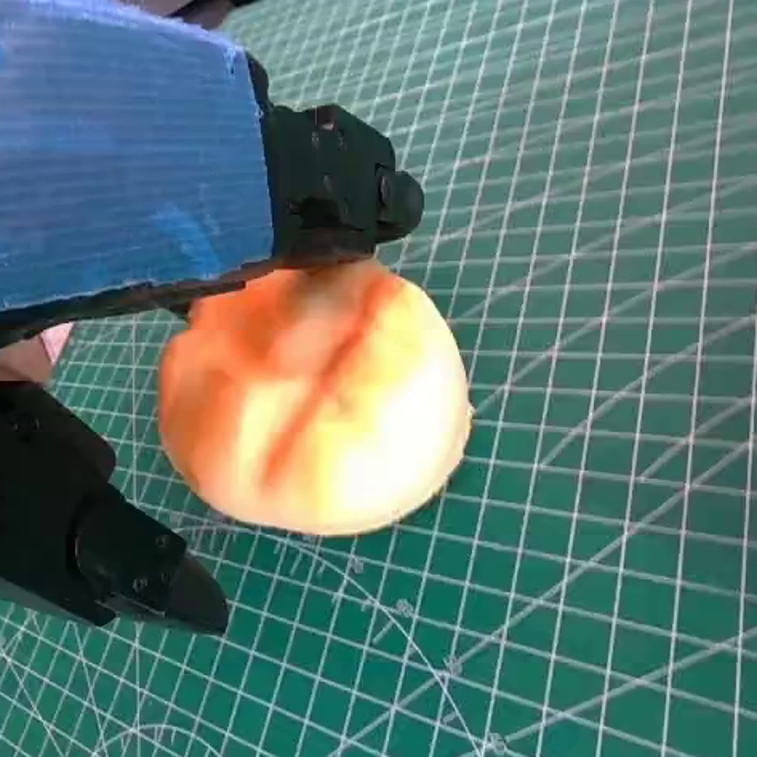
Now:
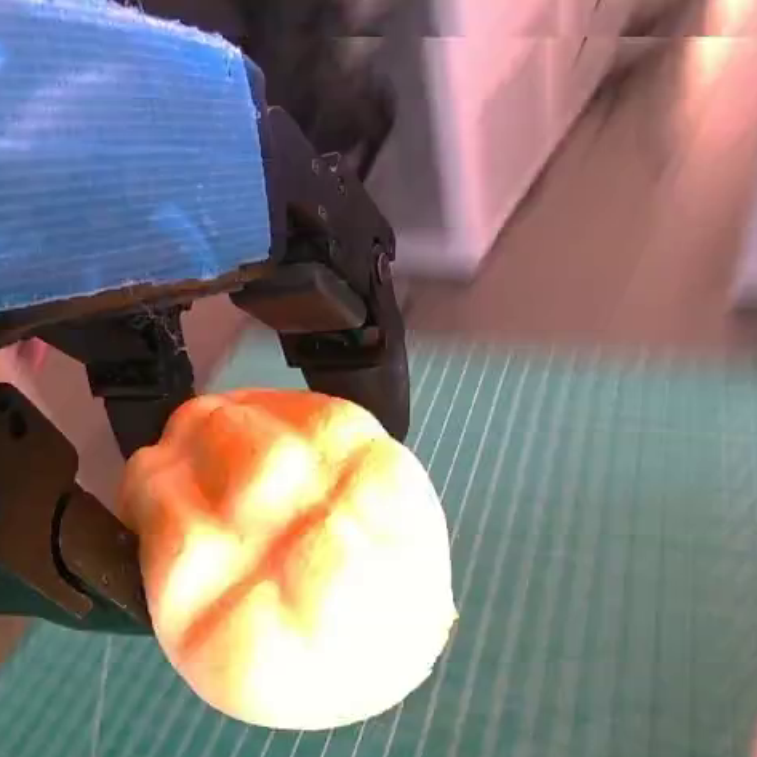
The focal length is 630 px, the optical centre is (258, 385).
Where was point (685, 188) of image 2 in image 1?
out of view
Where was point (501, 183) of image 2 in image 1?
out of view
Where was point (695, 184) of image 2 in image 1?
out of view
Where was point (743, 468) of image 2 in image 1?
out of view
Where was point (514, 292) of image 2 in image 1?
out of view
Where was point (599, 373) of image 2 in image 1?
out of view
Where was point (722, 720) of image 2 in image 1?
out of view
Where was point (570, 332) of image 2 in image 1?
out of view
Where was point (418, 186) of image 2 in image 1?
out of view
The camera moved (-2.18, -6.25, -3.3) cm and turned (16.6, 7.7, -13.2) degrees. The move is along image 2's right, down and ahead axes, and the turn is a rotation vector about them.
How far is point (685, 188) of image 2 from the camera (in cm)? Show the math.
In image 1: out of view, so can't triangulate
Depth by eye ~ 135.2 cm
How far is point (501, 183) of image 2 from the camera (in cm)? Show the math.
In image 1: out of view, so can't triangulate
Depth by eye ~ 139.3 cm
